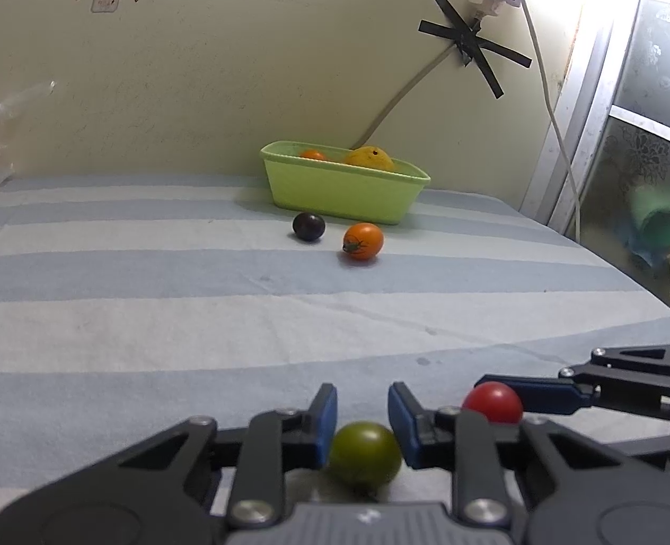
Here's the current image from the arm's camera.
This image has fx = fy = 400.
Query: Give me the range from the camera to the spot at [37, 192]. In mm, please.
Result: about 339 mm
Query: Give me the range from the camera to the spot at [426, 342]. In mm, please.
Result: about 227 mm
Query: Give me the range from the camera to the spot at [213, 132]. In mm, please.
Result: about 467 mm
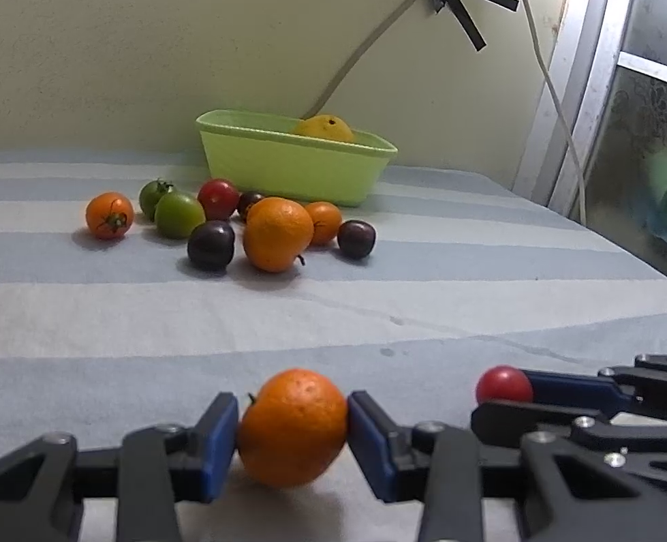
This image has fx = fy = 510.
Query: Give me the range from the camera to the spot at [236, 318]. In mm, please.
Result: about 240 mm
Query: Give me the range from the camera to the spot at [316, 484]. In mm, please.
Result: about 162 mm
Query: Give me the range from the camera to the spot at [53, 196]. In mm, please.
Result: about 330 mm
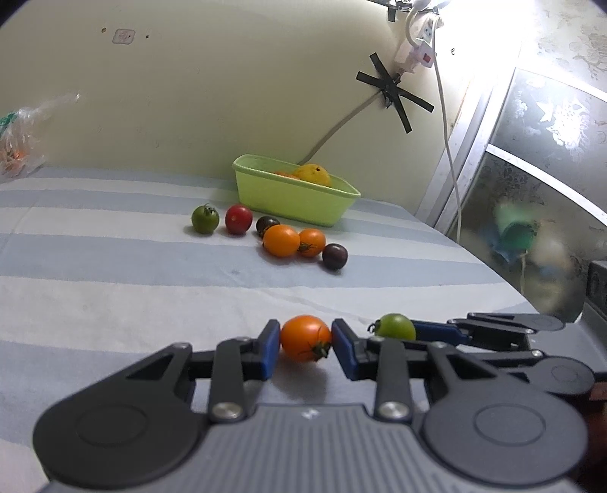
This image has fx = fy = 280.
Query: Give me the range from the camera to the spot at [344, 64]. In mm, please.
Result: about 429 mm
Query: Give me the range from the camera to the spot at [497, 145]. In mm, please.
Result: about 565 mm
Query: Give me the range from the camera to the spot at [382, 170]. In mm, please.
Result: about 613 mm
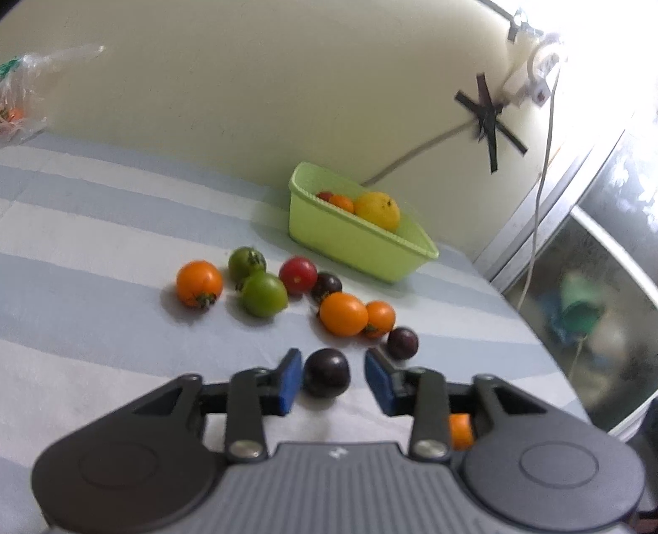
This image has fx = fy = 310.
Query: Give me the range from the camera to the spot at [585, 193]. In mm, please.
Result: about 517 mm
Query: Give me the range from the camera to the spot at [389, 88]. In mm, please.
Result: about 376 mm
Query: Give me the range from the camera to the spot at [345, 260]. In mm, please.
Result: about 318 mm
